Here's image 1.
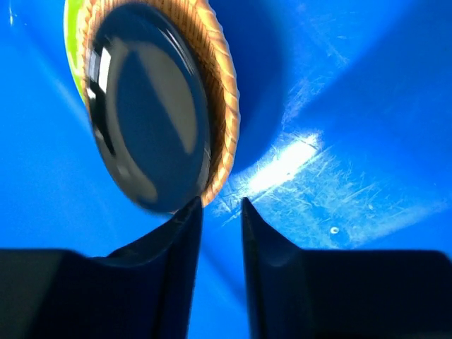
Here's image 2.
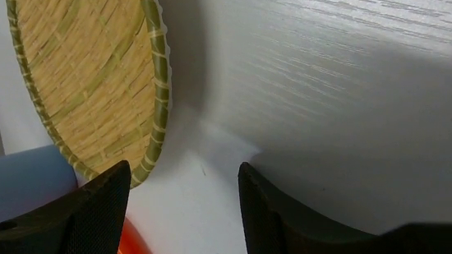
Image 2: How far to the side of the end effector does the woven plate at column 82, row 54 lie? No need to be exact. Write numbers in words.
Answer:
three inches to the left
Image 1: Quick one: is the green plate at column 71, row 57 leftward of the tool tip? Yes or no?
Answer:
yes
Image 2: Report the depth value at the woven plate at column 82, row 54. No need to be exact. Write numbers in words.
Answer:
eight inches
